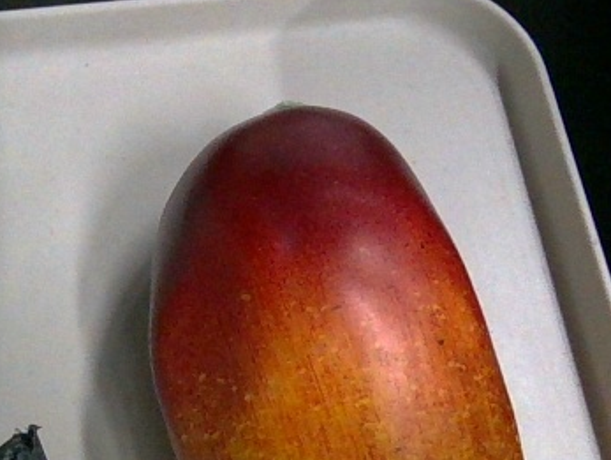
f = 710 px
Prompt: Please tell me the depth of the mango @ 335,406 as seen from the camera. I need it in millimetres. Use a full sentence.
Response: The distance between the camera and the mango @ 335,406 comes out to 105 mm.

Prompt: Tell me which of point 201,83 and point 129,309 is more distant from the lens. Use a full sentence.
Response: Comparing point 129,309 and point 201,83, the more distant object is point 201,83.

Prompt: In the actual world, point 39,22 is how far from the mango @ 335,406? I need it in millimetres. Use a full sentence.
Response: A string stretched from point 39,22 to the mango @ 335,406 would measure 140 mm.

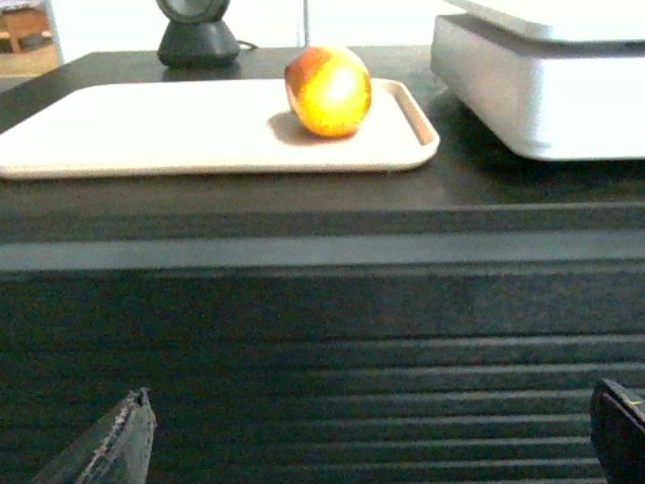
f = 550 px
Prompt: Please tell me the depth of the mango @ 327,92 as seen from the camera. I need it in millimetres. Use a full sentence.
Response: The distance between the camera and the mango @ 327,92 comes out to 377 mm.

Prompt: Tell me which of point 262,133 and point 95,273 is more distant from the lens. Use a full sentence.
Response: Comparing point 95,273 and point 262,133, the more distant object is point 262,133.

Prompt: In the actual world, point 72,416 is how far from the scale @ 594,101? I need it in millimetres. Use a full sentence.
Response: A string stretched from point 72,416 to the scale @ 594,101 would measure 372 mm.

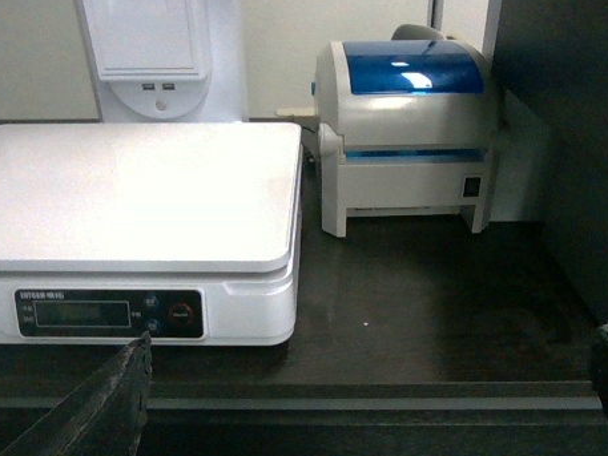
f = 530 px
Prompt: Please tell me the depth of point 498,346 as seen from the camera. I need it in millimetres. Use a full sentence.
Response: The distance between the camera and point 498,346 comes out to 411 mm.

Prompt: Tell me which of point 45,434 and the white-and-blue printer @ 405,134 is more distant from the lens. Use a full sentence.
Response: Comparing the white-and-blue printer @ 405,134 and point 45,434, the more distant object is the white-and-blue printer @ 405,134.

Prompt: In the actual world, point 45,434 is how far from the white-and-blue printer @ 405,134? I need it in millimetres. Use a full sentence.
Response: A string stretched from point 45,434 to the white-and-blue printer @ 405,134 would measure 456 mm.

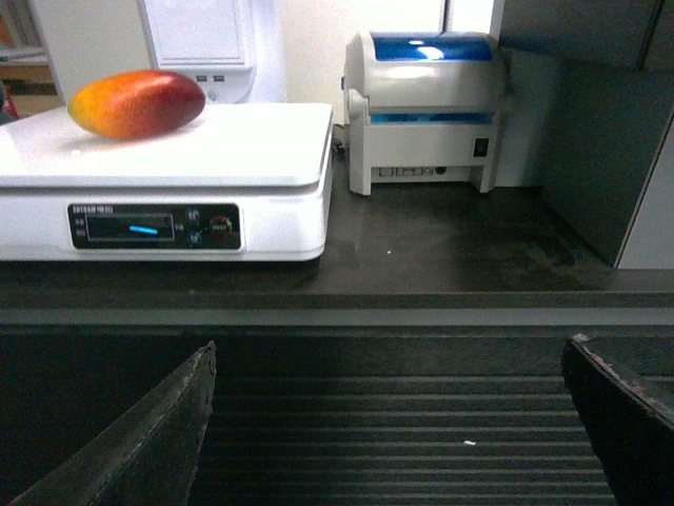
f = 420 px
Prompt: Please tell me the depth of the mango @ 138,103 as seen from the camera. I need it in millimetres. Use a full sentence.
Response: The distance between the camera and the mango @ 138,103 comes out to 372 mm.

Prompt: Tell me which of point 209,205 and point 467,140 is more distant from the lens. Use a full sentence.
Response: Comparing point 467,140 and point 209,205, the more distant object is point 467,140.

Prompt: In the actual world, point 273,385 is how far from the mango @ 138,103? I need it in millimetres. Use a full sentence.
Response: A string stretched from point 273,385 to the mango @ 138,103 would measure 274 mm.

